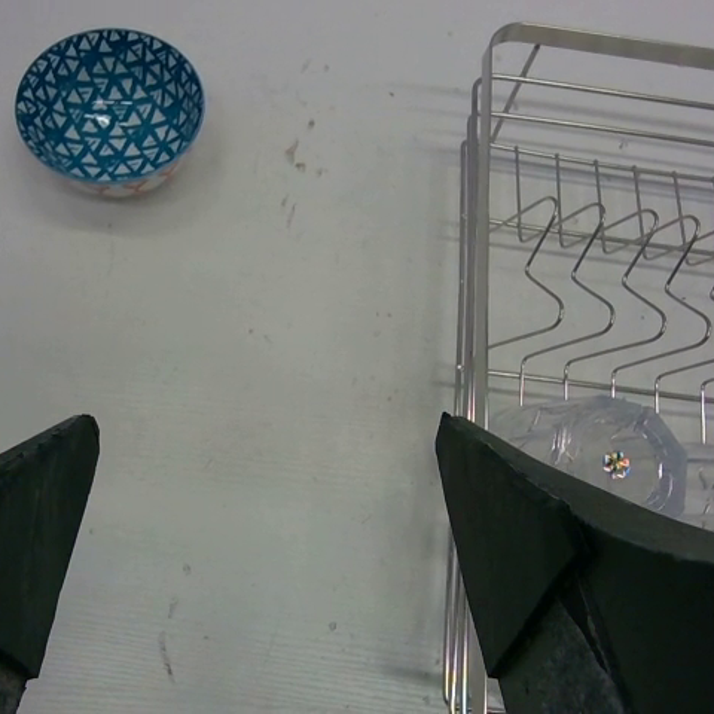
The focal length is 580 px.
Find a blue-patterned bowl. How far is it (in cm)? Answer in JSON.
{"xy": [110, 103], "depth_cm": 40.6}
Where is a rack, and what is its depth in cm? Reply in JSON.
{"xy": [609, 197], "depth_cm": 43.3}
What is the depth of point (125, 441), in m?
0.361
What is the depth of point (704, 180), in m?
0.443
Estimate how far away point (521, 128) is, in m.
0.445
